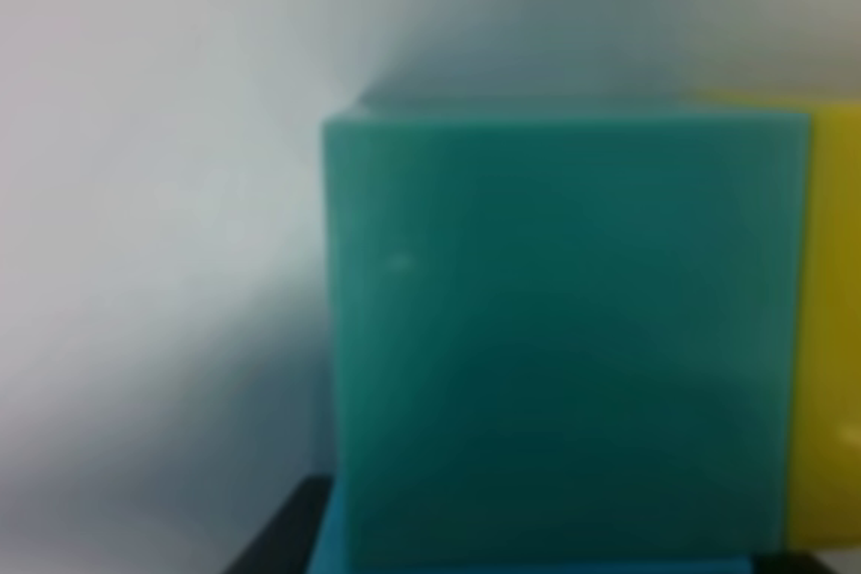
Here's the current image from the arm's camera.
Which border of the image, left or right, is nearer to the teal-green cube @ column 565, row 286?
right

After a pan to centre the teal-green cube @ column 565, row 286 that stops halfway, on which side of centre does the teal-green cube @ column 565, row 286 remain, left or right?
right

